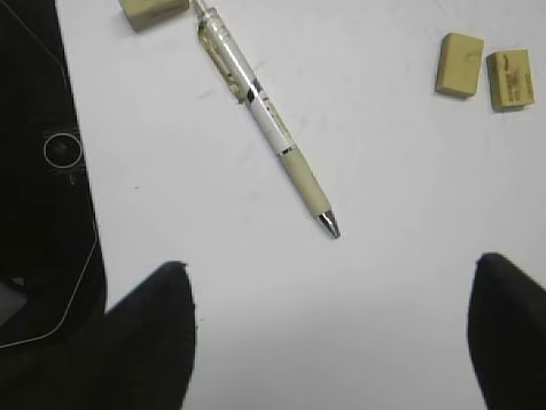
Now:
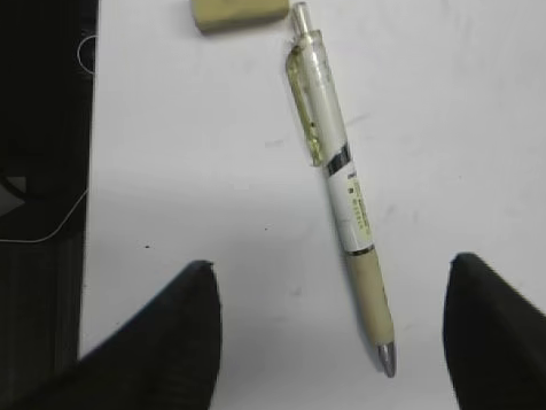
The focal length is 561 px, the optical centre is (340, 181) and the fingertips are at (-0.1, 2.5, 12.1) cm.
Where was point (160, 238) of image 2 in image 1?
[144, 178]
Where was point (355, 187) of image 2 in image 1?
[271, 106]
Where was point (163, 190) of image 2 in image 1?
[137, 143]
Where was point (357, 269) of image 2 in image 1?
[288, 163]
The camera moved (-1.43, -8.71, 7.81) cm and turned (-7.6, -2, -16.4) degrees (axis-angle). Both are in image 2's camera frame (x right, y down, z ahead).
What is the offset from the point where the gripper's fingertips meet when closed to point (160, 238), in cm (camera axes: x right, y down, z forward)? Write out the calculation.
Match in image 1: (144, 178)
Lens distortion: small
With the camera's turn undone = (144, 178) rotated by (7.6, 2, 16.4) degrees = (182, 52)
Parallax in y = 52 − 238 = -186 px
Pixels from centre = 52 − 181 = -129 px
Depth = (focal length × move down − pixels from centre × move ahead) ÷ parallax = (561 × (-8.71) − (-129) × 7.81) ÷ (-186) = (-4886.31 − (-1007.49)) ÷ (-186) = -3878.82 ÷ (-186) = 20.9 cm
Right of the camera = (x − centre x) × depth ÷ focal length = (160 − 340) × 20.9 ÷ 561 = -6.7 cm
Down from the camera = (y − centre y) × depth ÷ focal length = (238 − 181) × 20.9 ÷ 561 = 2.1 cm
Offset = (right, down, depth) − fingertips = (-6.7, 2.1, 20.9) − (-0.1, 2.5, 12.1) = (-6.6, -0.4, 8.8) cm
Between the fingers? no
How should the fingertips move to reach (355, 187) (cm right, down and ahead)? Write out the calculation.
Match in image 1: (271, 106)
Lens distortion: small
With the camera's turn undone = (271, 106) rotated by (7.6, 2, 16.4) degrees = (324, 16)
Parallax in y = 16 − 187 = -171 px
Pixels from centre = 16 − 181 = -165 px
Depth = (focal length × move down − pixels from centre × move ahead) ÷ parallax = (561 × (-8.71) − (-165) × 7.81) ÷ (-171) = (-4886.31 − (-1288.65)) ÷ (-171) = -3597.66 ÷ (-171) = 21.0 cm
Right of the camera = (x − centre x) × depth ÷ focal length = (355 − 340) × 21.0 ÷ 561 = 0.6 cm
Down from the camera = (y − centre y) × depth ÷ focal length = (187 − 181) × 21.0 ÷ 561 = 0.2 cm
Offset = (right, down, depth) − fingertips = (0.6, 0.2, 21.0) − (-0.1, 2.5, 12.1) = (0.7, -2.3, 8.9) cm
Between the fingers? no
